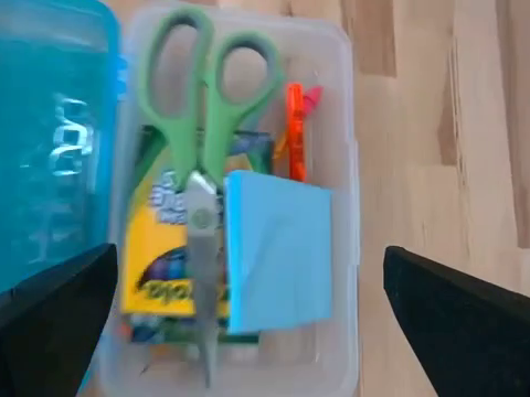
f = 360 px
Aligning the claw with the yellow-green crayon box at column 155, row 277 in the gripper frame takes 4.5 cm left and 3.9 cm down.
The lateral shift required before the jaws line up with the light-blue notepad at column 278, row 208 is 1.7 cm right.
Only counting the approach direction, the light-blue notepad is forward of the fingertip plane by 7.5 cm.
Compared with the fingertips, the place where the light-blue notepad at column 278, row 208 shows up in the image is higher.
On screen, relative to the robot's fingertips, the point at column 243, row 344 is lower.
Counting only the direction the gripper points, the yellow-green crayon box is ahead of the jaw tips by 5.5 cm.
